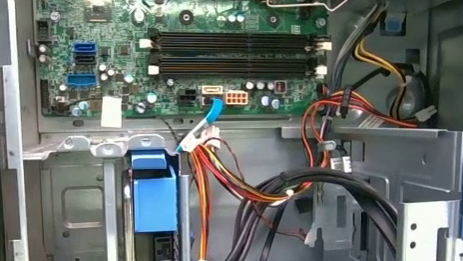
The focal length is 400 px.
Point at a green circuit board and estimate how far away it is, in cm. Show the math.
Pixel: (95, 2)
Opposite edges: (36, 15), (326, 15)
Size in pixels = 326 − 36 = 290 px
Physical size ≈ 24.5 cm
Depth = focal length × physical size ÷ size in pixels = 400 × 24.5 ÷ 290 = 33.8 cm
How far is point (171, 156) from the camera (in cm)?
20.5
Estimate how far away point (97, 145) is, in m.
0.188
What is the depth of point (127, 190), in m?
0.199
